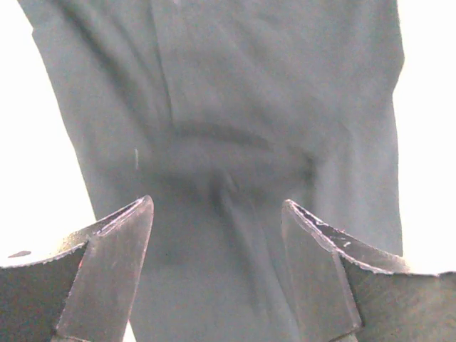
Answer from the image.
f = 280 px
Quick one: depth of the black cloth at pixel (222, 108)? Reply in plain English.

It's 22.1 centimeters away.

